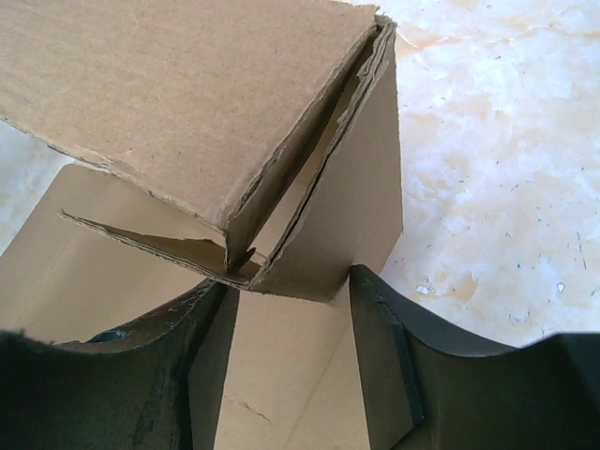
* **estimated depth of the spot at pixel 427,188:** 10.5 inches.
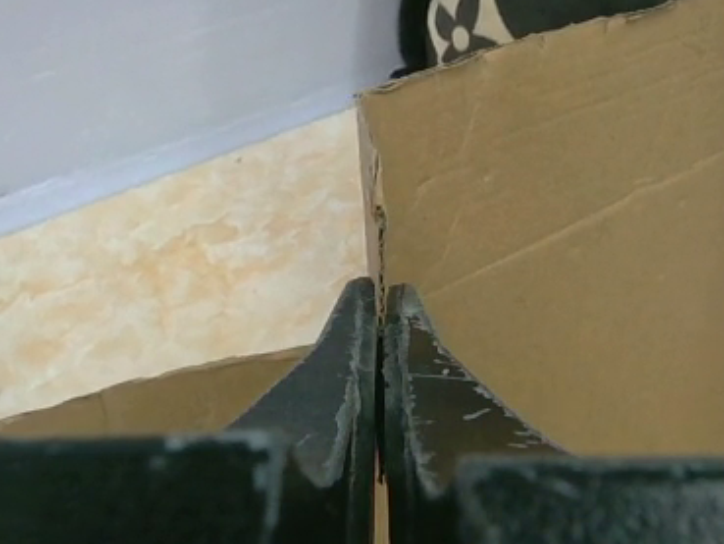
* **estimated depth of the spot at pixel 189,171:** 23.2 inches.
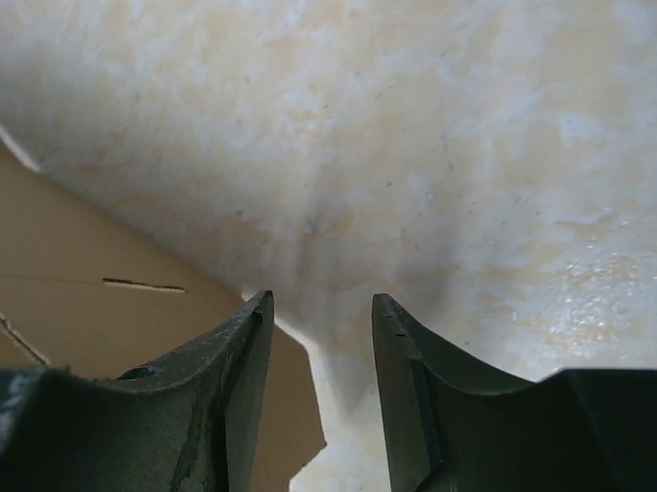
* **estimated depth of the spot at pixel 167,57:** 12.5 inches.
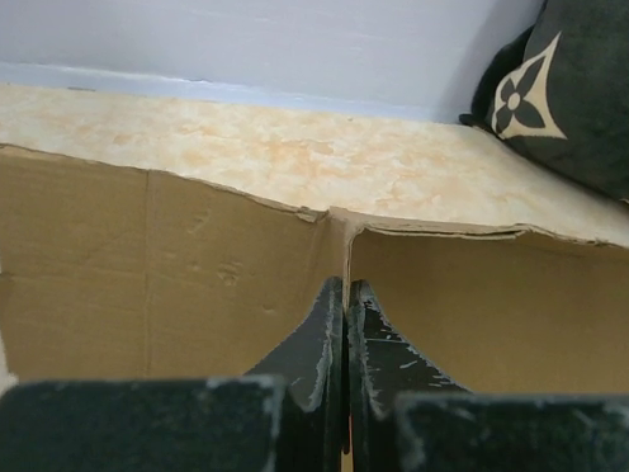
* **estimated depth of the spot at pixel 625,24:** 18.1 inches.
